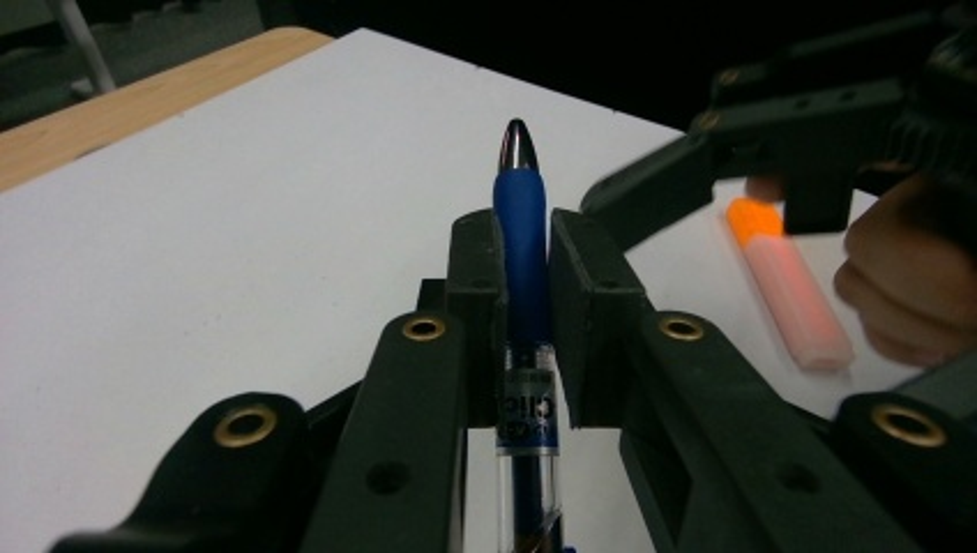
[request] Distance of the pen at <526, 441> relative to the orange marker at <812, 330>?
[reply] Approx. 21.5cm
